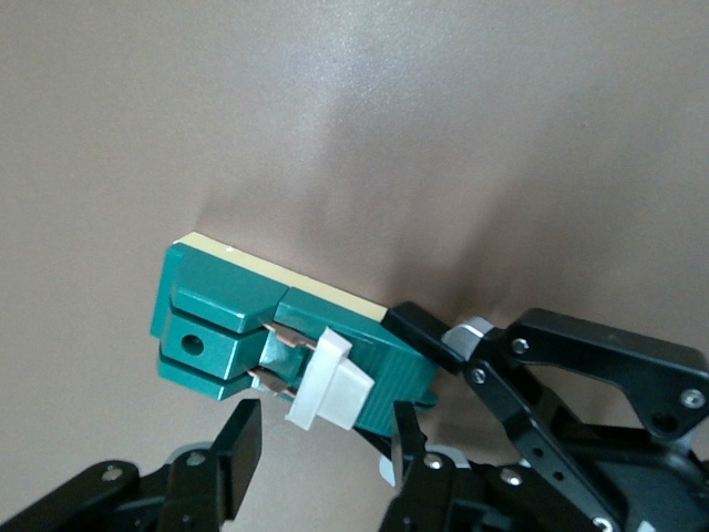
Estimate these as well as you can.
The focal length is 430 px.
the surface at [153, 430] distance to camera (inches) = 9
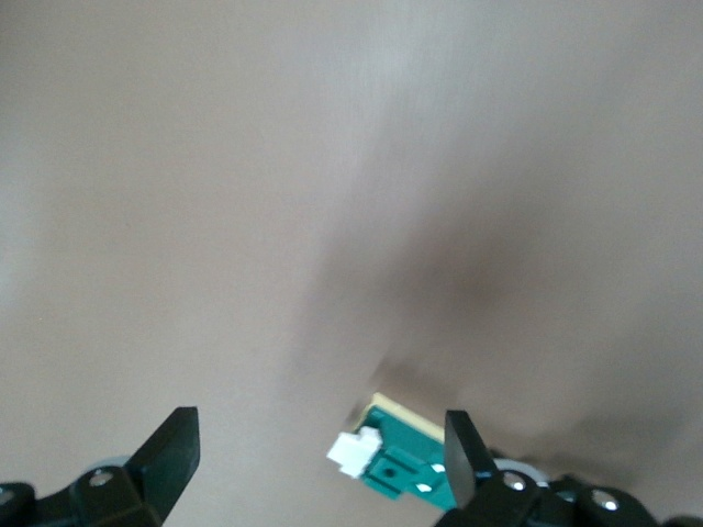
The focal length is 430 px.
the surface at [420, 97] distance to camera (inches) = 11
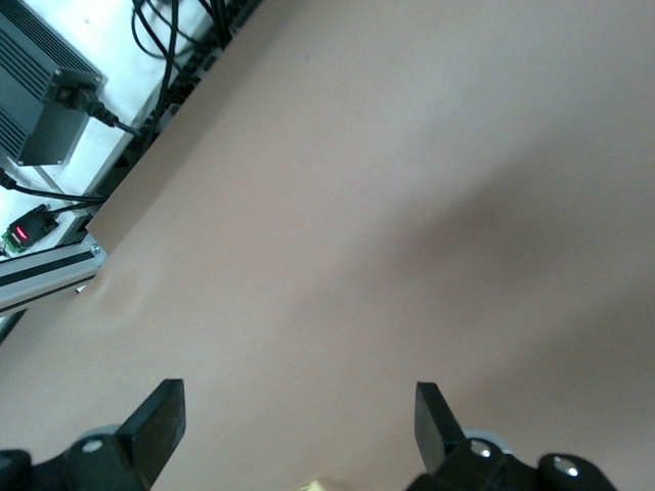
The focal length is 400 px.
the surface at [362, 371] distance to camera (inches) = 16
